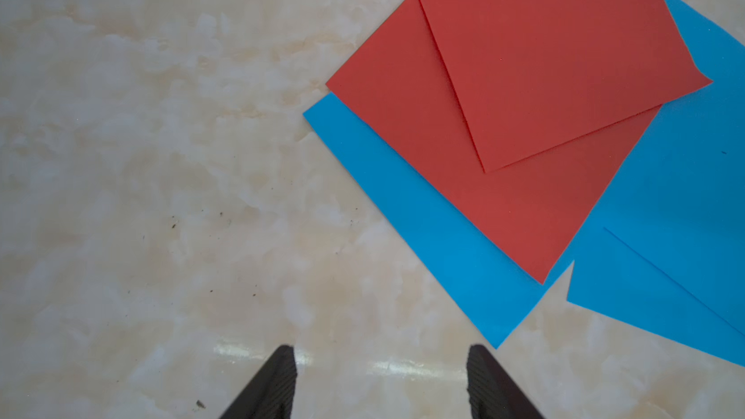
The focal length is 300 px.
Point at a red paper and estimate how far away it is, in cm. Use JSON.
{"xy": [561, 45], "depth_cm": 22.6}
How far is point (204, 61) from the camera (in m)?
0.20
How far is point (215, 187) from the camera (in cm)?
19.0
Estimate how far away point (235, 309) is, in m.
0.18
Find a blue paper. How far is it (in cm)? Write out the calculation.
Location: (489, 286)
Opposite edges: (311, 125), (522, 319)
Apparent size = sqrt((522 - 311)^2 + (319 - 125)^2) = 287 px
Physical size: about 18.4 cm
Distance = focal length * physical size / apparent size = 300 * 18.4 / 287 = 19.2 cm
